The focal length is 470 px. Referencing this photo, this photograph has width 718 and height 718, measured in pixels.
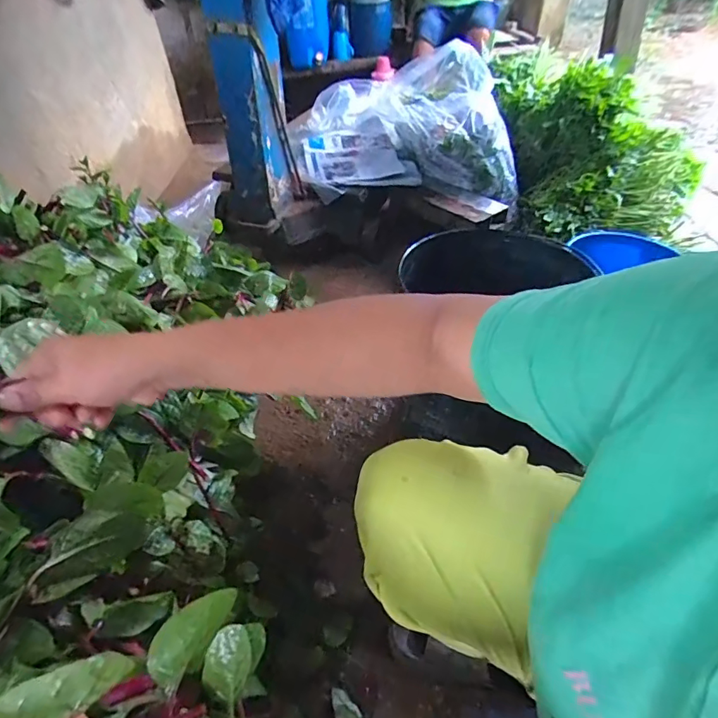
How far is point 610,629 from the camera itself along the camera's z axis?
0.26 meters

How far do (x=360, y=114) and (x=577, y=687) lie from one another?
5.630ft

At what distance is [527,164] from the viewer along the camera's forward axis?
1431 mm

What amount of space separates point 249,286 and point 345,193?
0.51 meters

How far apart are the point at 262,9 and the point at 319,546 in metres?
1.10

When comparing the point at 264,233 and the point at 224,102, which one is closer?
the point at 224,102

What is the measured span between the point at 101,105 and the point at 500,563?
5.772ft

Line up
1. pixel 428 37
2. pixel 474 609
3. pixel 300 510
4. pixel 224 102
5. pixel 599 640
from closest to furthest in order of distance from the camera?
1. pixel 599 640
2. pixel 474 609
3. pixel 300 510
4. pixel 224 102
5. pixel 428 37

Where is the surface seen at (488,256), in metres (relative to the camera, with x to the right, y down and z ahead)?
(0.216, -0.172, 0.799)

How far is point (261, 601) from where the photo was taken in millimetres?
663

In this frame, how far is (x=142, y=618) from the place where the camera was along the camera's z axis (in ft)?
1.52

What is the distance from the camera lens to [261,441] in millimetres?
922

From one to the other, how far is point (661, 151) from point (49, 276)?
4.910 ft

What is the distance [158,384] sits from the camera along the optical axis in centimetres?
37.0

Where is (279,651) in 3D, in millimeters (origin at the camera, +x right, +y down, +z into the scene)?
(-108, 396, 634)

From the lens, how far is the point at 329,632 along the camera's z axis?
66.2cm

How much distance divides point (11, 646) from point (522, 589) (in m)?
0.41

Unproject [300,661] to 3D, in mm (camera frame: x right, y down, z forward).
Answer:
(-79, 410, 633)

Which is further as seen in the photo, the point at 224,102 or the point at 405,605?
the point at 224,102

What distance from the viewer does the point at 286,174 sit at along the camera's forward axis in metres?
1.27

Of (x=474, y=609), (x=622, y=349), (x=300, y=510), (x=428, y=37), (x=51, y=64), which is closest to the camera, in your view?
(x=622, y=349)

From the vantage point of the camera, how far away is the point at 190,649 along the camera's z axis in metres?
0.28

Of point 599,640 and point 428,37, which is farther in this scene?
point 428,37
